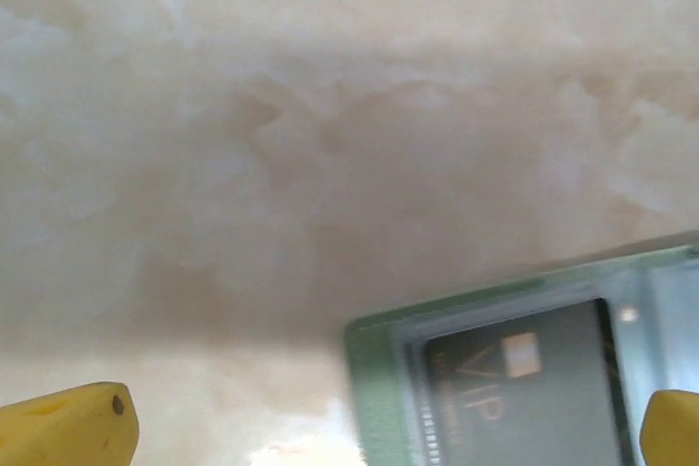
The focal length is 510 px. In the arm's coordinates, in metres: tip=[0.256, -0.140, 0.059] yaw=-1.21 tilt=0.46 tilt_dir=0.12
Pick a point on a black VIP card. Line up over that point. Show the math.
Black VIP card: at (528, 436)
Spot straight below the gripper: (368, 347)
Offset right in the image ~ 0.046 m
Offset up in the image ~ -0.027 m
Image right, in the arm's axes = (cos(yaw), sin(yaw)) = (cos(-1.21), sin(-1.21)) = (0.353, -0.936)
Image up, in the arm's axes = (-sin(yaw), cos(yaw)) = (0.936, 0.353)
Move = offset right * image right + offset up * image up = 0.046 * (0.353, -0.936) + (-0.027) * (0.936, 0.353) = (-0.009, -0.053) m
Goal = tip + move = (0.256, -0.140) + (-0.009, -0.053) = (0.247, -0.193) m
Distance to move = sqrt((-0.009)**2 + (-0.053)**2) = 0.054 m
Already lined up (within 0.02 m)? 0.054 >= 0.02, so no
